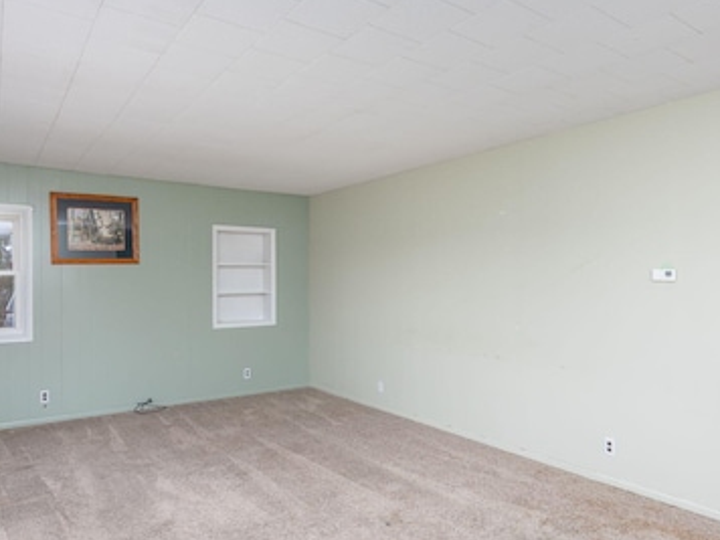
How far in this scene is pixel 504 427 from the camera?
14.3 ft

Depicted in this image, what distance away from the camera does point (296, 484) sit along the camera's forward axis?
361 cm

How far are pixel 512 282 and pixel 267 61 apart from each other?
2.61 metres

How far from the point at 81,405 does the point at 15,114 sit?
9.84 ft

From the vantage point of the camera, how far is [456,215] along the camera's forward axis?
191 inches

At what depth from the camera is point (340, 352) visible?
6.30 metres

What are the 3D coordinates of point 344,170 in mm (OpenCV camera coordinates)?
(-150, -975, 5311)

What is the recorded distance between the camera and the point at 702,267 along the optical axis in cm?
319

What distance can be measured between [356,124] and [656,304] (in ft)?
7.51

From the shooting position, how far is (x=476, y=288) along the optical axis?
4.64 meters

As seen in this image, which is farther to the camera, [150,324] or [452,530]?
[150,324]

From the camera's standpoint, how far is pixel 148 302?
567 centimetres

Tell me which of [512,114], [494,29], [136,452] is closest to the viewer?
[494,29]

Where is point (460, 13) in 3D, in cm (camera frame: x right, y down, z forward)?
(41, -105, 221)

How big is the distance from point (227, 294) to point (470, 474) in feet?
12.2

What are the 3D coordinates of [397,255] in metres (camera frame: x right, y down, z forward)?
(0.38, -0.14, 5.49)

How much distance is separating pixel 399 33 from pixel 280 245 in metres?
4.48

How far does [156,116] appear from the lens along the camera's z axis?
354cm

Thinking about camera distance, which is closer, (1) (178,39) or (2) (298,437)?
(1) (178,39)

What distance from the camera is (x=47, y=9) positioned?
2.14 m

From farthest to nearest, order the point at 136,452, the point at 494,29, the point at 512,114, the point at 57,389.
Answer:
1. the point at 57,389
2. the point at 136,452
3. the point at 512,114
4. the point at 494,29

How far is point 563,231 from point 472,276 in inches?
37.6

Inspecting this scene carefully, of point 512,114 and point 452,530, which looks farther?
point 512,114
